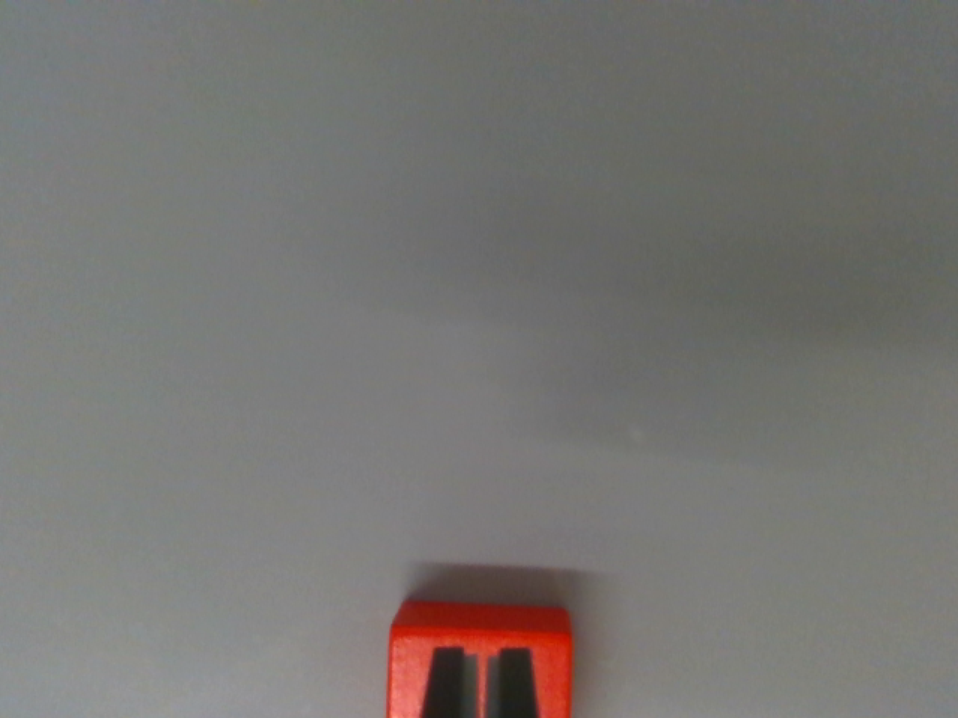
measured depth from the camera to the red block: 22 centimetres.
